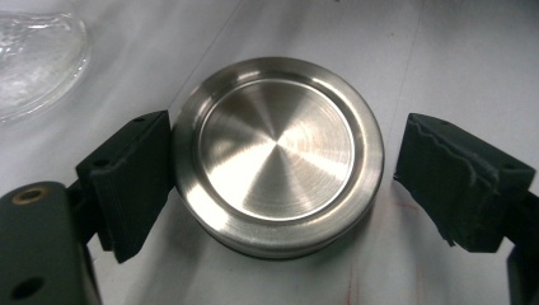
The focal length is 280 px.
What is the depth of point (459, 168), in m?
0.066
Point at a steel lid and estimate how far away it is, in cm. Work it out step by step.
Pixel: (277, 149)
Edge pixels: (216, 74), (337, 236)
Size in pixels = sqrt((337 - 216)**2 + (236 - 74)**2) = 202 px
True size ~ 6.9 cm
Distance from the camera = focal length * true size / size in pixels = 280 * 6.9 / 202 = 9.6 cm
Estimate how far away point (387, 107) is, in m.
0.121
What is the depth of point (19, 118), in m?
0.116
